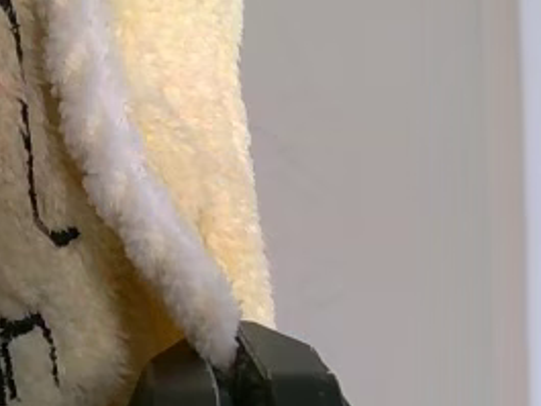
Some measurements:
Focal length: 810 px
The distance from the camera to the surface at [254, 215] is 4.7 inches.
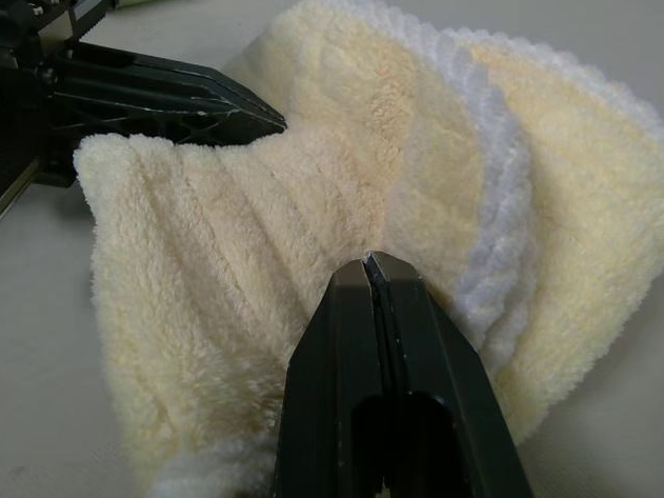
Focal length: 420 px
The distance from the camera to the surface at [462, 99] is 3.2 inches.
